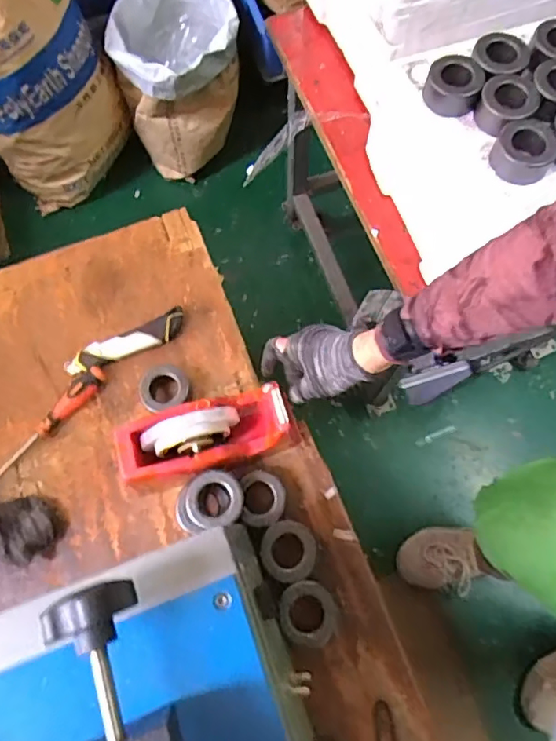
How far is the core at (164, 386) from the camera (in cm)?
69.3
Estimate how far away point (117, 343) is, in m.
0.727
